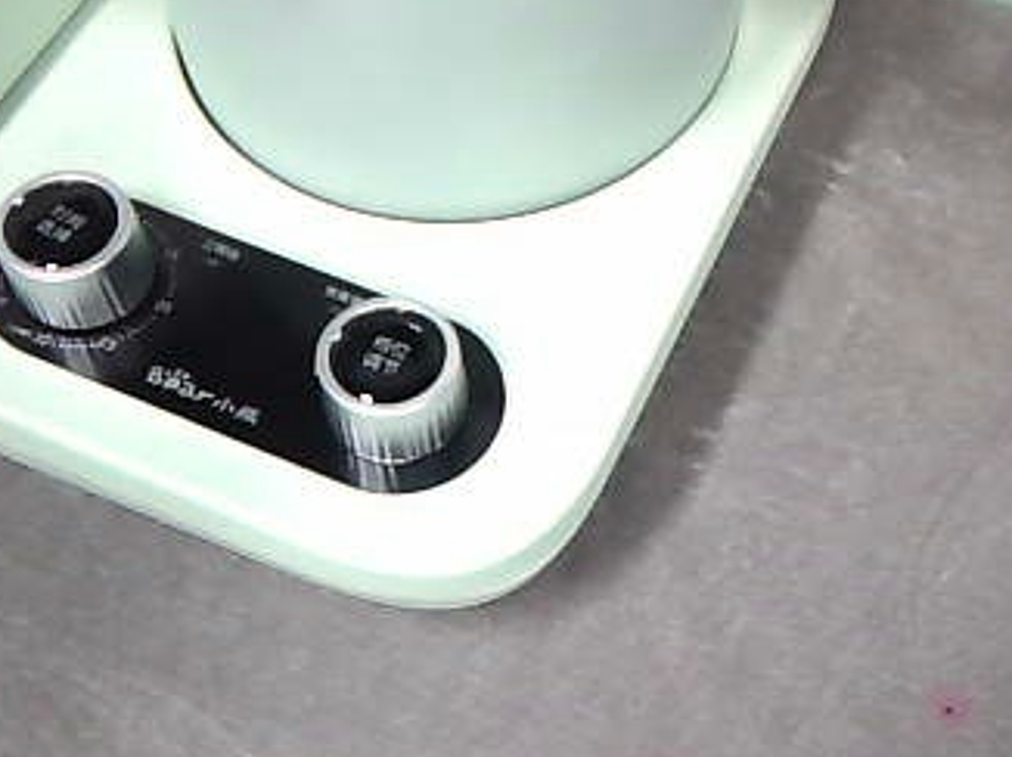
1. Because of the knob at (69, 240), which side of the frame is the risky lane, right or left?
left
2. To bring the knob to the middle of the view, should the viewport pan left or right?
left
